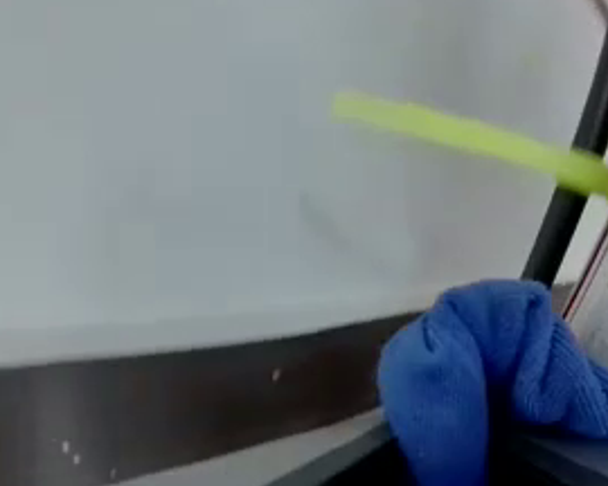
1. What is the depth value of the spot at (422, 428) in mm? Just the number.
78
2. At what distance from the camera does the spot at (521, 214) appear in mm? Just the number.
240
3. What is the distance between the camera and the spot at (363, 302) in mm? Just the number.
192
